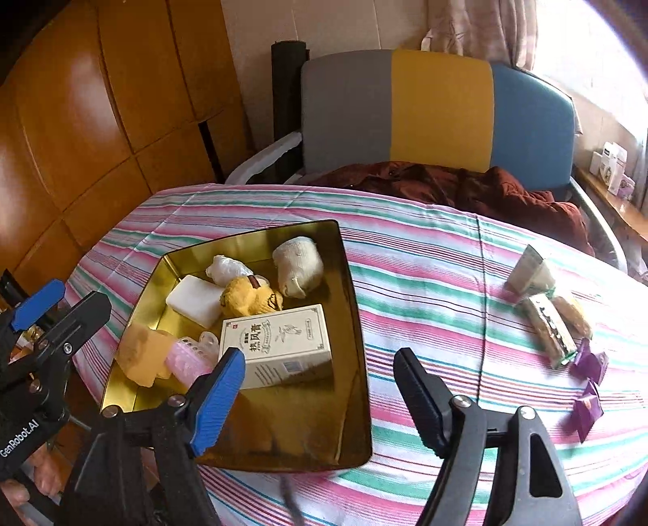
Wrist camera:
Of the white printed box at (280, 344) and the yellow plush at (249, 297), the more distant from the viewpoint is the yellow plush.
The depth of the cream sock roll at (299, 266) is 11.0 inches.
The orange sponge at (141, 354) appears at a camera distance of 7.5 inches.
The distance from the camera to the white soap bar at (194, 302) is 11.9 inches.
